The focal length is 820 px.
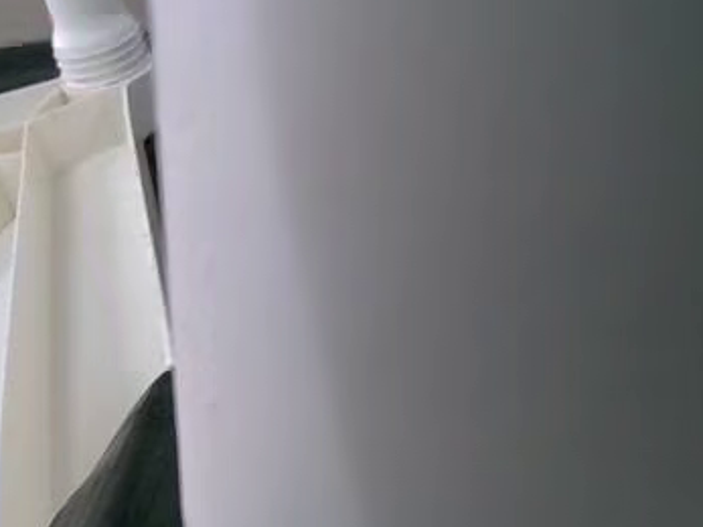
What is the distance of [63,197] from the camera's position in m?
0.334

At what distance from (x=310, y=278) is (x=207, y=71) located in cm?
1.7

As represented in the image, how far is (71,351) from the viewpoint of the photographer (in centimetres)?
24.8

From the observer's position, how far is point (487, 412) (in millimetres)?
42

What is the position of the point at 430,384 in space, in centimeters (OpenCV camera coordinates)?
(0.4, 0.6, 4.3)

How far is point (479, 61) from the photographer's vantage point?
3.9cm

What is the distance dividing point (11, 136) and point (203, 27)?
34.9 centimetres

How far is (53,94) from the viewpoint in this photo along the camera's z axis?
39.3cm

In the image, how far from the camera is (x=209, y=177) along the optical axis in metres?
0.055

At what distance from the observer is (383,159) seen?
0.139 ft

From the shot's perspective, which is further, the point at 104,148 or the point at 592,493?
the point at 104,148

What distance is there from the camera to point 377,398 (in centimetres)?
4.4

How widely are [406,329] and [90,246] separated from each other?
0.901 feet

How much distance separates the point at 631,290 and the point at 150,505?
0.145ft

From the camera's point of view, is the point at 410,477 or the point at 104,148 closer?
the point at 410,477

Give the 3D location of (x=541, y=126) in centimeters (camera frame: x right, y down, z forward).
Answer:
(0.9, -0.6, 3.8)

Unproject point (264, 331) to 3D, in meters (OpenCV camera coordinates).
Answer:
(-0.005, 0.004, 0.048)

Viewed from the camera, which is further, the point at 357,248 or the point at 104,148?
the point at 104,148

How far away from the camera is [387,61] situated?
1.62 inches
